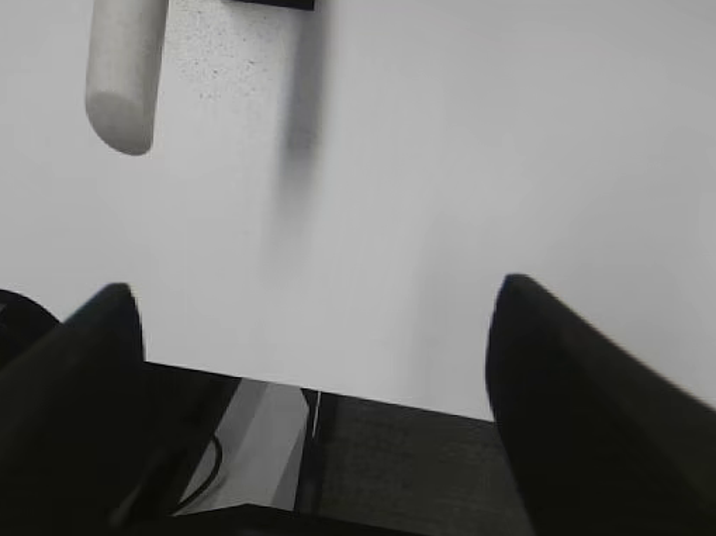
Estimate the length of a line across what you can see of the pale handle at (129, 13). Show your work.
Physical size: about 2.1 cm
Opposite edges: (94, 9), (166, 18)
Size in the image = sqrt((166 - 94)^2 + (18 - 9)^2) = 73 px
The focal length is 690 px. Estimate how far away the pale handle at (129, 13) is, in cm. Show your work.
Depth = focal length * physical size / size in the image = 690 * 2.1 / 73 = 19.8 cm
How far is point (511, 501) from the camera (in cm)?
112.3
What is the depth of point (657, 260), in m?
0.333
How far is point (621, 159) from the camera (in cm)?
33.1
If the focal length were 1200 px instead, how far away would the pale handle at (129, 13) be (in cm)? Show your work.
Depth = focal length * physical size / size in the image = 1200 * 2.1 / 73 = 34.5 cm
